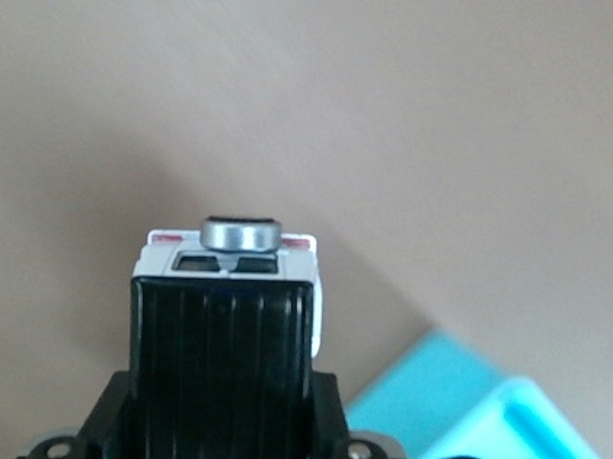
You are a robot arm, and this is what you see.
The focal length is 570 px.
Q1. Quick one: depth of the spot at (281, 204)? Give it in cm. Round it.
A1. 37

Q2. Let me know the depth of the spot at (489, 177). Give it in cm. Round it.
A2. 39

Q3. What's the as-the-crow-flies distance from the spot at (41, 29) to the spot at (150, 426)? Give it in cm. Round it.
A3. 28

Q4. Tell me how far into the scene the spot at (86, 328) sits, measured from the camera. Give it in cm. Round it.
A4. 36

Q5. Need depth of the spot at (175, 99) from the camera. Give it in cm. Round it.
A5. 34

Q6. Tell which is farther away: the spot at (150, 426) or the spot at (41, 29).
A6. spot at (41, 29)

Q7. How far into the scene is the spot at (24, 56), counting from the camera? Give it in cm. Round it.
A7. 32

